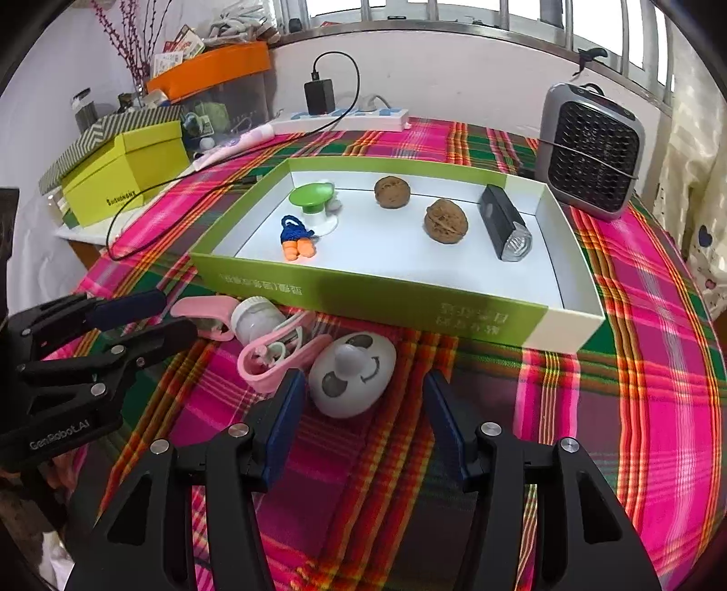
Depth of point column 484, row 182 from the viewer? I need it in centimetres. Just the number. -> 20.3
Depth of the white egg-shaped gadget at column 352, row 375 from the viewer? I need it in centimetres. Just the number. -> 11.1
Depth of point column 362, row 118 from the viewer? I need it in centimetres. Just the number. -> 37.0
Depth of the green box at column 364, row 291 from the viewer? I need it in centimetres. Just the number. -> 13.2
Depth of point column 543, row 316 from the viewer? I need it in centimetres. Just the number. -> 11.1
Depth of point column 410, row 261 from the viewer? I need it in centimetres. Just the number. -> 17.9
